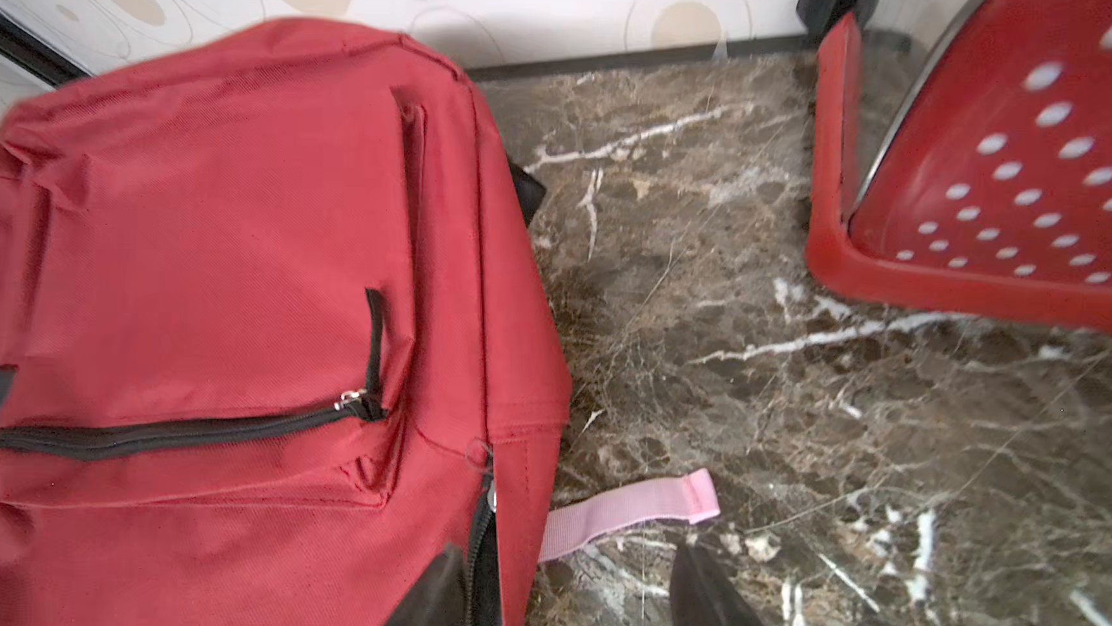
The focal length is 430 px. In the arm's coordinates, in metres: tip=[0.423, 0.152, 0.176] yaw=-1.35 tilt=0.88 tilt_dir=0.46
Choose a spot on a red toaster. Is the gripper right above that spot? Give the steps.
Red toaster: at (1025, 176)
Going straight down, the gripper lands at: (649, 539)
Offset right in the image ≈ 0.148 m
Offset up in the image ≈ 0.114 m
Image right, in the arm's axes = (cos(yaw), sin(yaw)) = (cos(-1.35), sin(-1.35)) = (0.219, -0.976)
Image up, in the arm's axes = (-sin(yaw), cos(yaw)) = (0.976, 0.219)
Move = offset right · image right + offset up · image up = 0.148 · (0.219, -0.976) + 0.114 · (0.976, 0.219) = (0.144, -0.119) m
New position = tip + move = (0.423, 0.152) + (0.144, -0.119) = (0.567, 0.033) m
Length of the move = √(0.144² + (-0.119)²) = 0.187 m
Lined up (within 0.02 m)? 0.187 ≥ 0.02, so no
